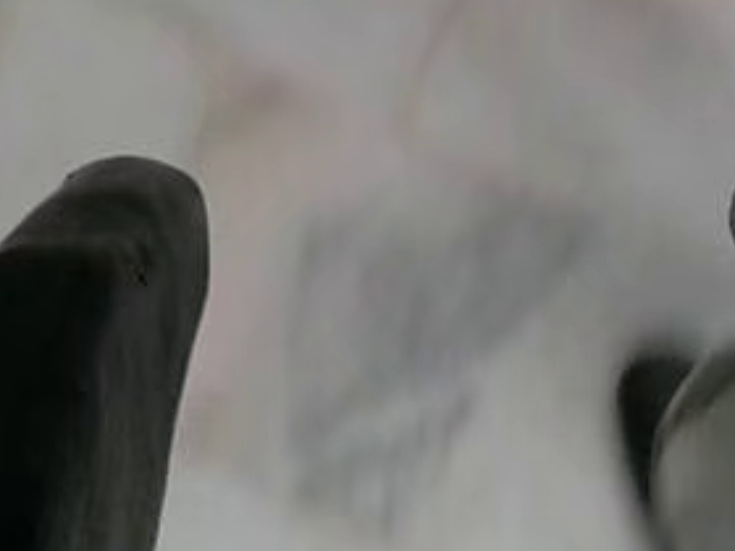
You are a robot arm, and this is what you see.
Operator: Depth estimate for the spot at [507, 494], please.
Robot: 65.9 cm
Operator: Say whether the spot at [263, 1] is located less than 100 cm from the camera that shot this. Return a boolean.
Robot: true
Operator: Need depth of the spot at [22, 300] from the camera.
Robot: 7.1 cm
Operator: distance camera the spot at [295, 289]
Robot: 66.6 cm
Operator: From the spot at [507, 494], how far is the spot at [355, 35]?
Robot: 29.4 cm
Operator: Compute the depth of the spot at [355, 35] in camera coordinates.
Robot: 63.8 cm
